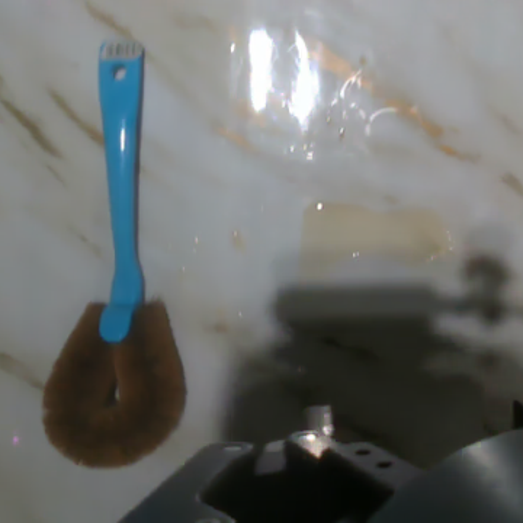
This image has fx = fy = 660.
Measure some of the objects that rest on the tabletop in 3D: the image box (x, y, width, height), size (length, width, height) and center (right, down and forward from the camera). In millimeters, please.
1. blue handled brown brush: [44, 41, 142, 427], [250, 78, 40], [-78, -4, 406] mm

